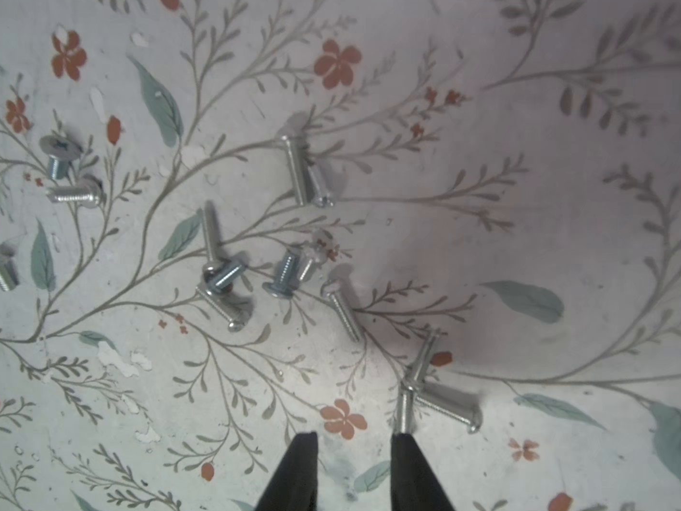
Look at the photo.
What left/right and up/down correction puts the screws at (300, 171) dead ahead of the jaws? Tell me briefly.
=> 19 millimeters left and 67 millimeters up, then it's aligned.
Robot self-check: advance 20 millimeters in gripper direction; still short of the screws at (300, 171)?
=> yes
